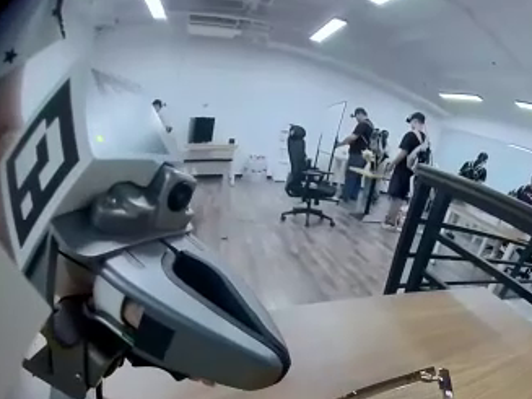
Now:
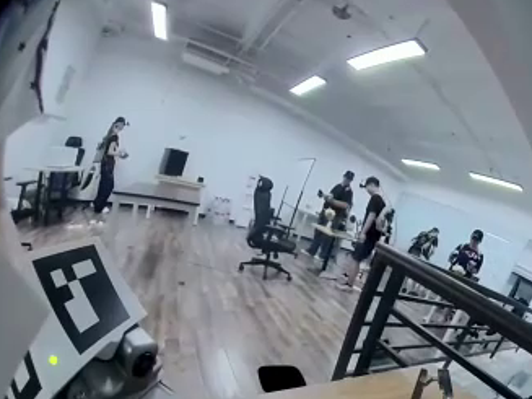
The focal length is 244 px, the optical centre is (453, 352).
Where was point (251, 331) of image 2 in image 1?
[296, 275]
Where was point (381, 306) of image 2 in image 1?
[426, 235]
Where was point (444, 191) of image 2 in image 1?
[489, 124]
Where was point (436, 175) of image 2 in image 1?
[479, 107]
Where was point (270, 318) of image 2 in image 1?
[315, 262]
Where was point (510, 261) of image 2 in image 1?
out of view
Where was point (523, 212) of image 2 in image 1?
out of view
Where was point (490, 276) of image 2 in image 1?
out of view
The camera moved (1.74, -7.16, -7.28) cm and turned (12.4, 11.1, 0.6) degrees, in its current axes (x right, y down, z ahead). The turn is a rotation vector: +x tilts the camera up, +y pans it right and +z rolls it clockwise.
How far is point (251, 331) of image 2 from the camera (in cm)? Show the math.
In image 1: (296, 275)
Lens distortion: too large to triangulate
Depth ≈ 162.3 cm
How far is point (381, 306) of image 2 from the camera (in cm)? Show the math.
In image 1: (426, 235)
Lens distortion: too large to triangulate
Depth ≈ 111.4 cm
